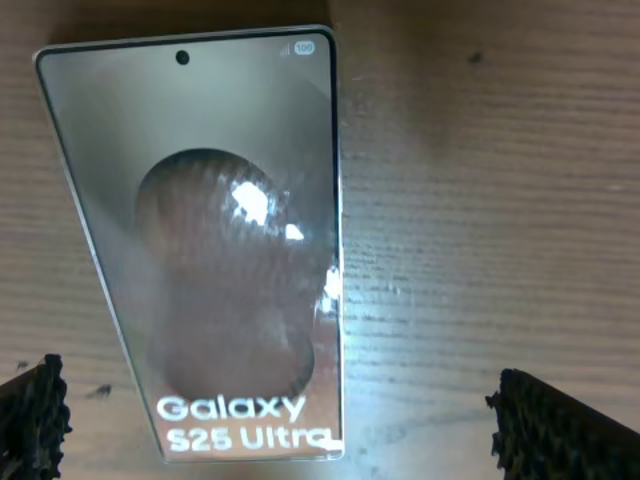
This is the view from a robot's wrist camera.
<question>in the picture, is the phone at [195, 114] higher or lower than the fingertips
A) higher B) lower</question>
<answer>A</answer>
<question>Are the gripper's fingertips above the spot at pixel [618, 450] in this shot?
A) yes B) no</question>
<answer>A</answer>
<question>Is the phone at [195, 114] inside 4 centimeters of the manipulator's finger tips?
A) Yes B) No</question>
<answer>B</answer>
